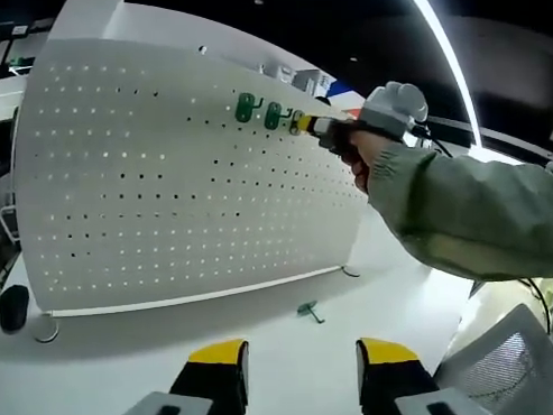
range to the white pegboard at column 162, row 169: 28.0 centimeters
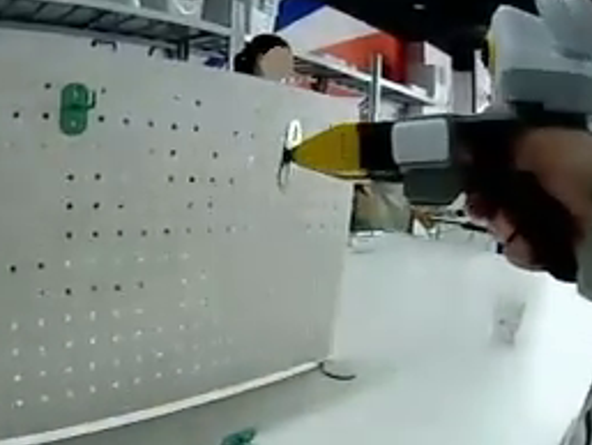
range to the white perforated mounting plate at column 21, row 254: 35.6 centimeters
